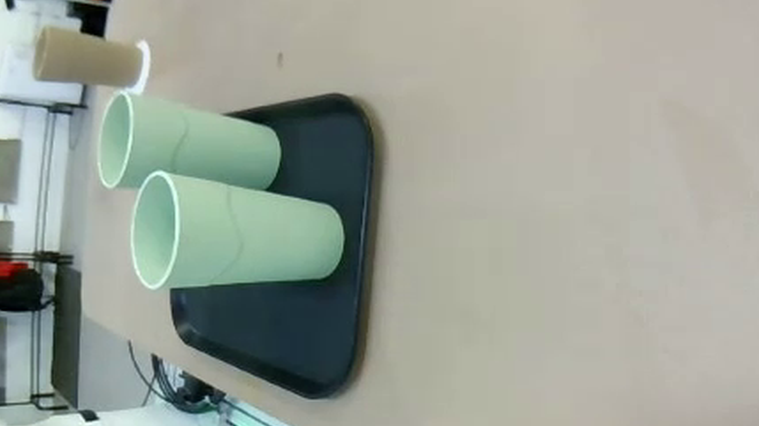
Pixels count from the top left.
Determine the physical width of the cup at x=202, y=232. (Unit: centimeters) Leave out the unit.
7.1
